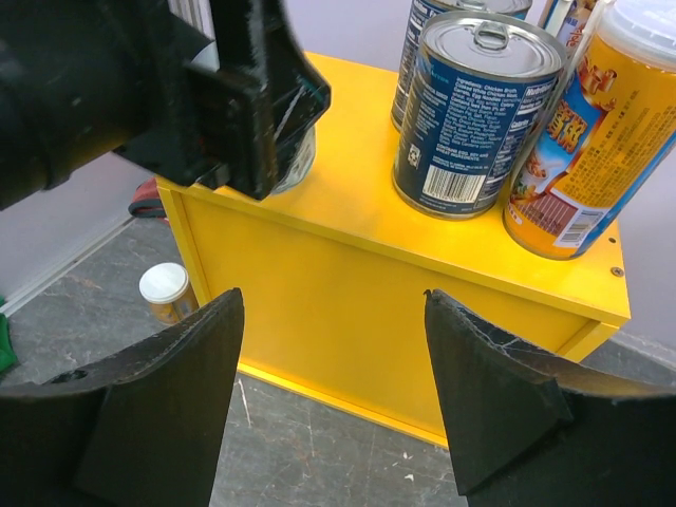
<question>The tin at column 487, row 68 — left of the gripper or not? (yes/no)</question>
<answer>No</answer>
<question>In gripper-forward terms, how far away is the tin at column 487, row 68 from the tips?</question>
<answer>Approximately 14 centimeters</answer>
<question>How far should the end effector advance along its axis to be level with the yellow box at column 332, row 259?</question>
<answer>Approximately 12 centimeters</answer>
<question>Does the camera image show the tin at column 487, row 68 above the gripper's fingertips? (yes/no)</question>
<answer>Yes</answer>
